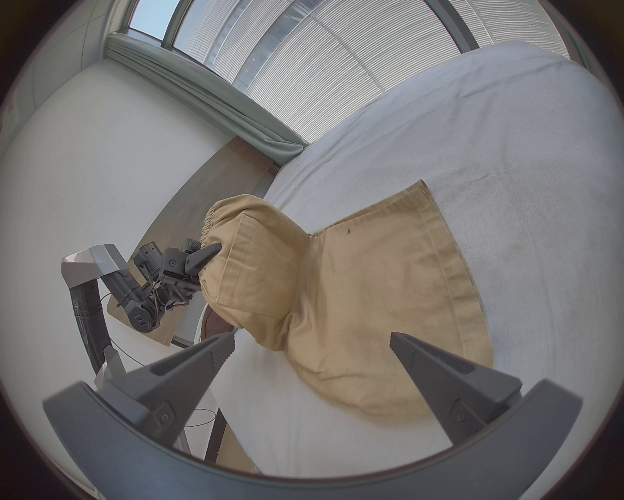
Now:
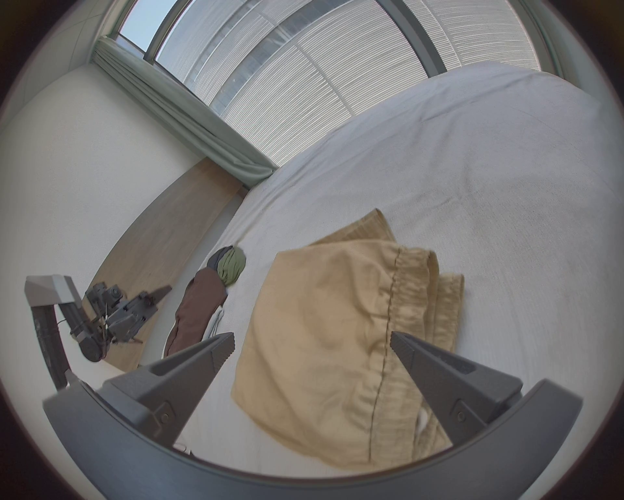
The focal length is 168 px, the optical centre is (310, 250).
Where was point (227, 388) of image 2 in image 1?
[269, 349]
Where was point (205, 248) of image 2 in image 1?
hidden
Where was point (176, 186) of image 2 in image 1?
[209, 166]
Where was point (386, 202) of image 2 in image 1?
[429, 174]
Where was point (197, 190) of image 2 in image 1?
[229, 169]
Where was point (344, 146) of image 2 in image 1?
[379, 121]
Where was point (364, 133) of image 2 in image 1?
[399, 108]
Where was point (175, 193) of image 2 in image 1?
[208, 173]
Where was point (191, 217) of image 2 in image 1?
[225, 195]
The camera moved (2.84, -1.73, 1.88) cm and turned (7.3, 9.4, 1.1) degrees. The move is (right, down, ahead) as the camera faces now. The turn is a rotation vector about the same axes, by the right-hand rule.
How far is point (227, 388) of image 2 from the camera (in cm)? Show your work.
Match in image 1: (269, 349)
Lens distortion: too large to triangulate
Depth by eye ≈ 22.0 cm
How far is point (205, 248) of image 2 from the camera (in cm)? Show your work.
Match in image 1: hidden, so can't triangulate
Depth by eye ≈ 96.6 cm
